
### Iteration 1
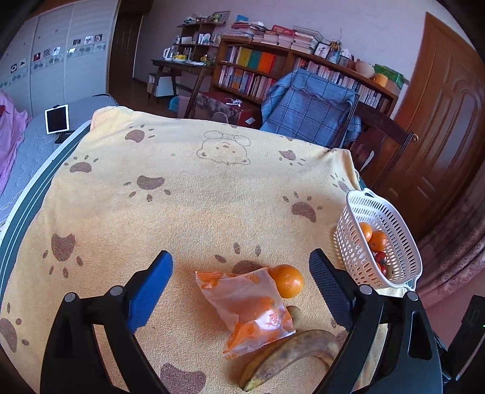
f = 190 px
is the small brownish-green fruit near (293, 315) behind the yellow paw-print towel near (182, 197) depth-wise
no

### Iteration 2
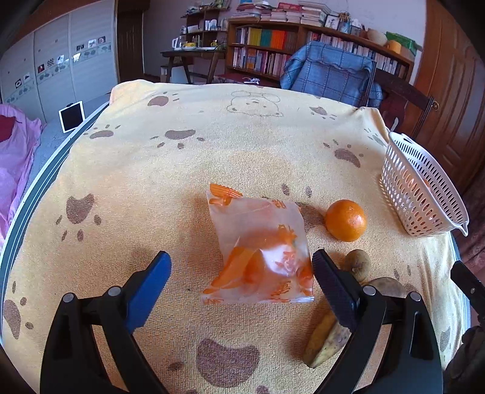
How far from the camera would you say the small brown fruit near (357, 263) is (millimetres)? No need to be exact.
~123 millimeters
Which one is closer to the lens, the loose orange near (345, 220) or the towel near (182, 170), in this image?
the loose orange
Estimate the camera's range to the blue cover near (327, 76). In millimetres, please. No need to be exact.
~858 millimeters
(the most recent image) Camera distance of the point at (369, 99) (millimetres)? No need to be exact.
~753 millimeters
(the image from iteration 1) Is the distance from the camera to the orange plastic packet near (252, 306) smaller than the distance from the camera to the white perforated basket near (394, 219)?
yes
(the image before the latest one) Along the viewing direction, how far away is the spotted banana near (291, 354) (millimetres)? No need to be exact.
~123 millimeters
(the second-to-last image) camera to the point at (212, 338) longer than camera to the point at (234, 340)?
yes
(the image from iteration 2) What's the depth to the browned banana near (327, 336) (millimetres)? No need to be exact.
~88 millimeters
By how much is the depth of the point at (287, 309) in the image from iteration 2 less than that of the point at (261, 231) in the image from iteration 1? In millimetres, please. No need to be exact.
126 millimeters
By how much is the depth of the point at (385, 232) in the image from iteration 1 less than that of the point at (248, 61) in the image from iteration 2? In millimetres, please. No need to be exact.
1150 millimeters
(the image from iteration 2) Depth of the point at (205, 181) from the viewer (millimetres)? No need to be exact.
~184 millimeters
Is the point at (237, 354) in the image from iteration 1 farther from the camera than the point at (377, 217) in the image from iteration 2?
no
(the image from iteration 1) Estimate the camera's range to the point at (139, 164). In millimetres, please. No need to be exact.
~269 millimeters
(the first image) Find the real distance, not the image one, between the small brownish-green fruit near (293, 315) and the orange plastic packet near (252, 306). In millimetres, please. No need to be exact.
~57 millimeters
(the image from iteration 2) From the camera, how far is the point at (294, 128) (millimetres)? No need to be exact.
~271 millimeters
